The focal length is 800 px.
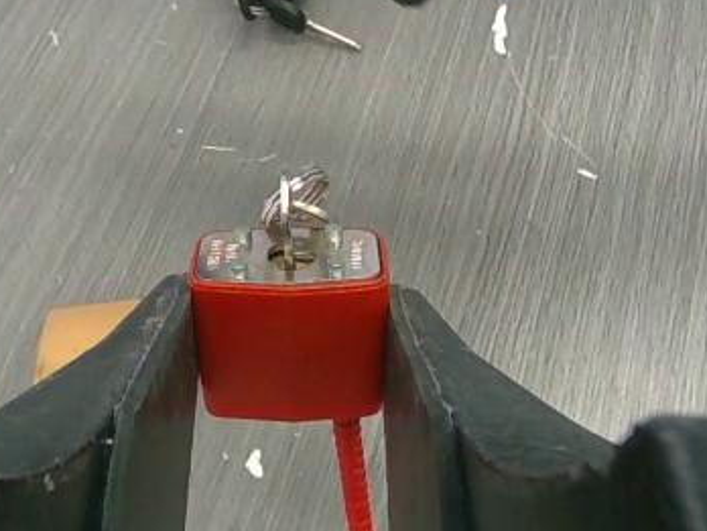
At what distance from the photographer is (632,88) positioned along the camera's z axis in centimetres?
36.5

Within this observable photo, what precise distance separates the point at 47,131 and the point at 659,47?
30.6cm

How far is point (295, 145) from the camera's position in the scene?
37.7 cm

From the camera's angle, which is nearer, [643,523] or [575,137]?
[643,523]

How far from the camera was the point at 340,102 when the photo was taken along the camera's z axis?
0.385 m

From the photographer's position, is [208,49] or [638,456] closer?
[638,456]

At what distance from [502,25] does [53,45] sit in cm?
24.6

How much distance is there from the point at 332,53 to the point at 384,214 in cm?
9.9

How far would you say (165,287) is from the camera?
0.444ft

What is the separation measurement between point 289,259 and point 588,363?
0.691 feet

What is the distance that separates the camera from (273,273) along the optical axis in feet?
0.427

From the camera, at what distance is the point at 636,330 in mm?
317

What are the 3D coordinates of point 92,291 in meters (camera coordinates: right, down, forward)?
(-0.119, 0.012, 0.358)

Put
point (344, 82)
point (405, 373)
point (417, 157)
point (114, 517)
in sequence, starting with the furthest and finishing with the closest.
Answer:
point (344, 82), point (417, 157), point (405, 373), point (114, 517)

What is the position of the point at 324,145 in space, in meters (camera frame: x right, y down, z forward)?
(-0.014, -0.057, 0.375)

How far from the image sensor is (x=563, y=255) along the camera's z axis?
0.334 m

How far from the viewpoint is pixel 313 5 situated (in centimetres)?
41.6

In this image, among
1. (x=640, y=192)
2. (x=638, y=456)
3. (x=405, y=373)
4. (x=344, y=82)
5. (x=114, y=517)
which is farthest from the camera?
(x=344, y=82)

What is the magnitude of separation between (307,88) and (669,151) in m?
0.169

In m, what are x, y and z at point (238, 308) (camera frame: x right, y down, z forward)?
(-0.019, 0.007, 0.129)

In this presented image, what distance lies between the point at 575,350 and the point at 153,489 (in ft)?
0.808

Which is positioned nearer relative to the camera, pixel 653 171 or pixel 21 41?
pixel 653 171

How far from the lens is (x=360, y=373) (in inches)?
5.42
